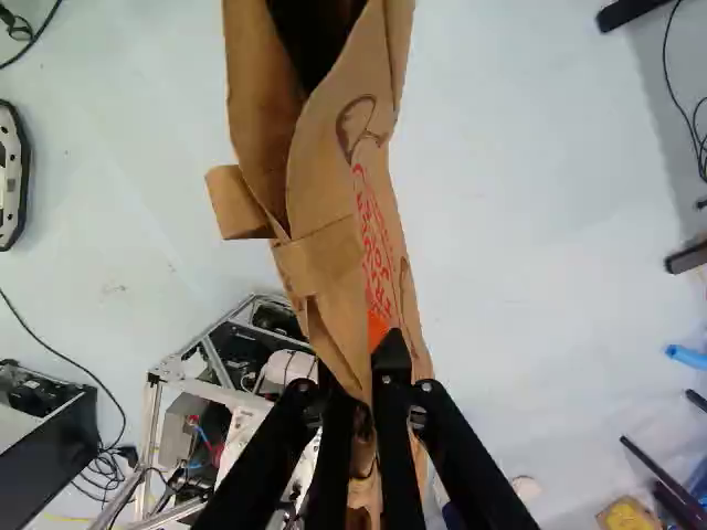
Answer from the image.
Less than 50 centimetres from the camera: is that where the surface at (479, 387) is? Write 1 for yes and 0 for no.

0

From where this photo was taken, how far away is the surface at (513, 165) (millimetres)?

894 millimetres.

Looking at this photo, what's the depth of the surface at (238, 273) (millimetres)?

1024 millimetres.

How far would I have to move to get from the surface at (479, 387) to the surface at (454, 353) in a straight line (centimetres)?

20.3 centimetres.

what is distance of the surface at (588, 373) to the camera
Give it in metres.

1.099 metres.

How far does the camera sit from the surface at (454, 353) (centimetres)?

109.9 centimetres.

